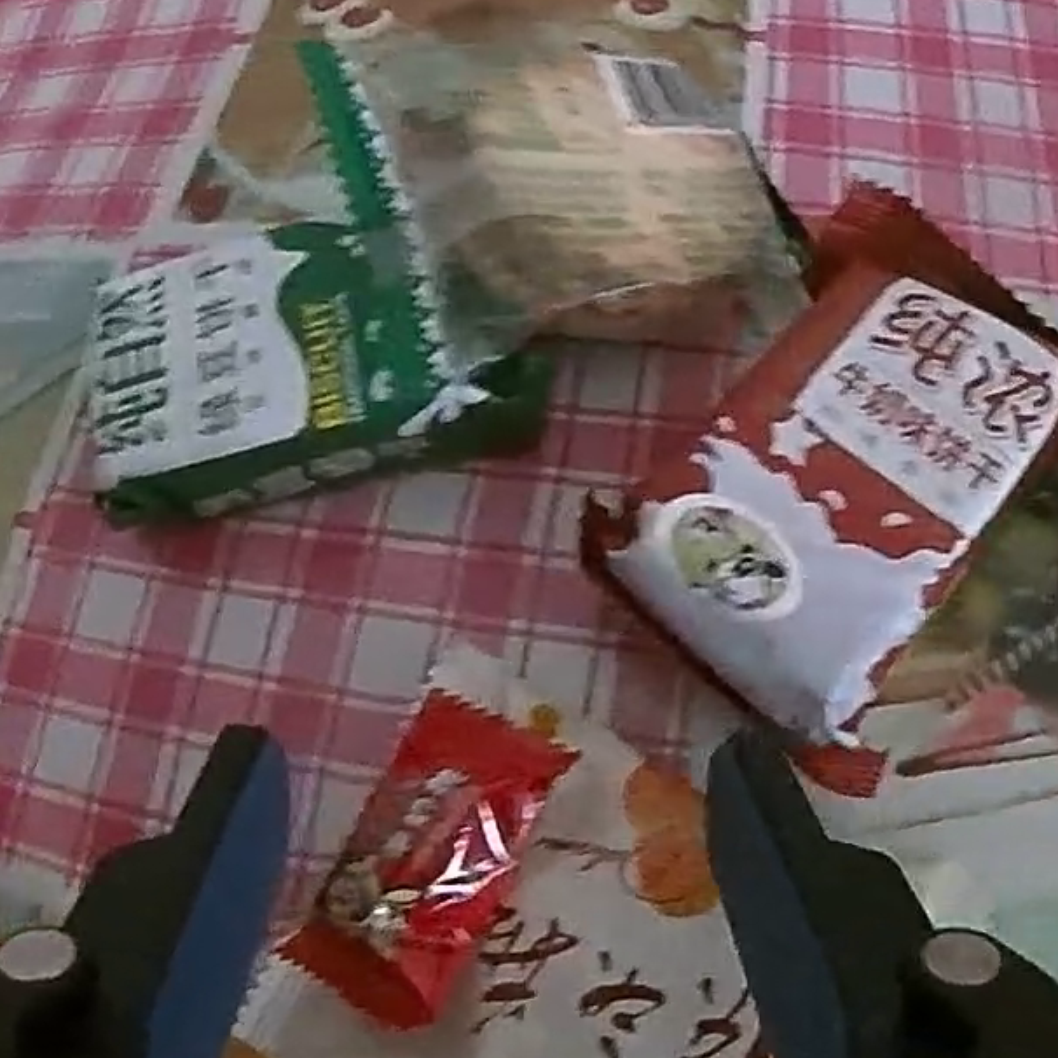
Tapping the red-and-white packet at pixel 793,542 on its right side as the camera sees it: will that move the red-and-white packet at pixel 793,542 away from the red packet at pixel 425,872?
no

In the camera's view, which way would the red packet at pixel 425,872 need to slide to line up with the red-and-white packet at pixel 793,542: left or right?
right

